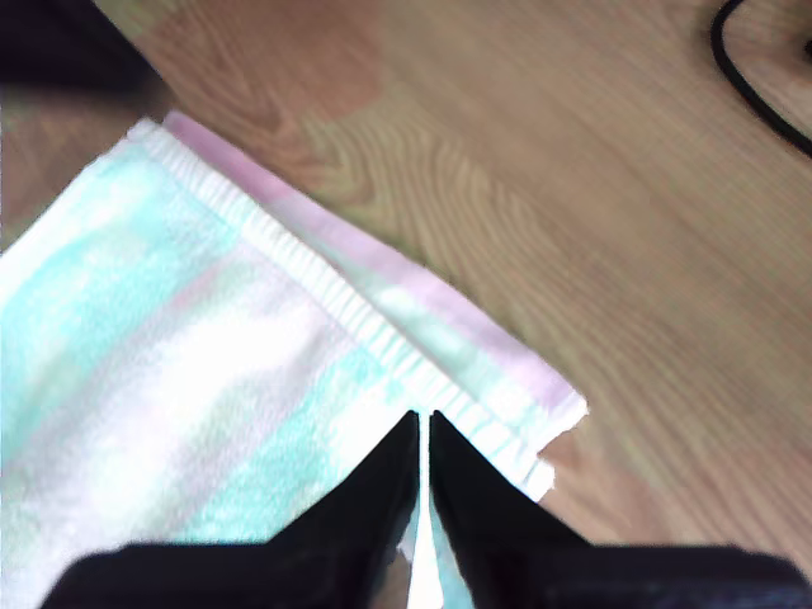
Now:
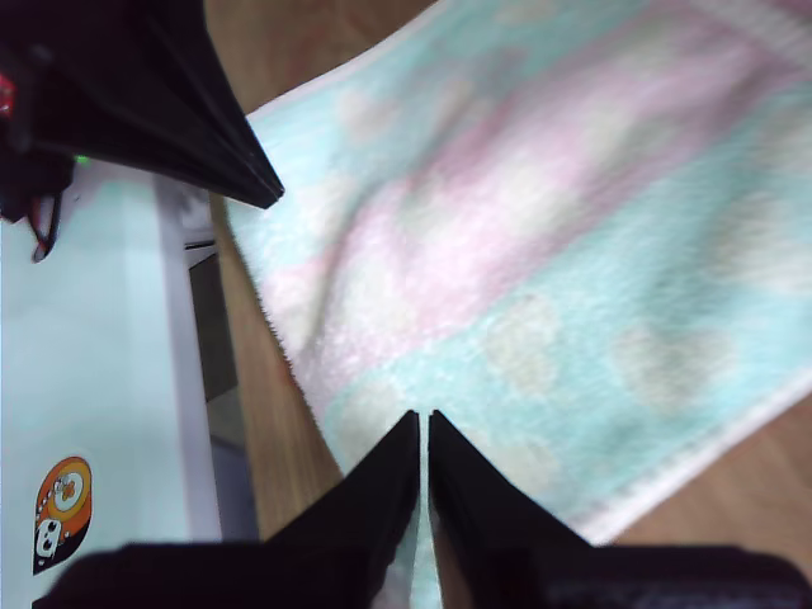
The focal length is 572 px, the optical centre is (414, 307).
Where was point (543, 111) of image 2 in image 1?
[137, 377]
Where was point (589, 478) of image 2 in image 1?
out of view
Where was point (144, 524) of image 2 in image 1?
out of view
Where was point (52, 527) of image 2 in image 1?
out of view
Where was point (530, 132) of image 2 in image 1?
[126, 404]
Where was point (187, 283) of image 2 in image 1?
out of view
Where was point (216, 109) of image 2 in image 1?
moved
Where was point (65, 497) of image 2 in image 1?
out of view
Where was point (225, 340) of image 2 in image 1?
out of view
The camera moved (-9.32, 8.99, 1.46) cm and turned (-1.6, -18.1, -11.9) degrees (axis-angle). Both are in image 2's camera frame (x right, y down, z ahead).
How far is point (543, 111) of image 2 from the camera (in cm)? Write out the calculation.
In image 1: (137, 377)
Lens distortion: small
Without the rotation = (137, 377) rotated by (1.6, 18.1, 11.9) degrees = (330, 320)
Shift in x = 330 - 543 = -213 px
Pixels from centre = 330 - 414 = -84 px
Depth = (focal length · move right - pixels from centre · move ahead) / shift = (572 · (-9.32) - (-84) · 1.46) / (-213) = (-5331.04 - (-122.64)) / (-213) = -5208.4 / (-213) = 24.5 cm
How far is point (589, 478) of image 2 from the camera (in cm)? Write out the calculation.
In image 1: out of view, so can't triangulate
Depth ≈ 18.0 cm
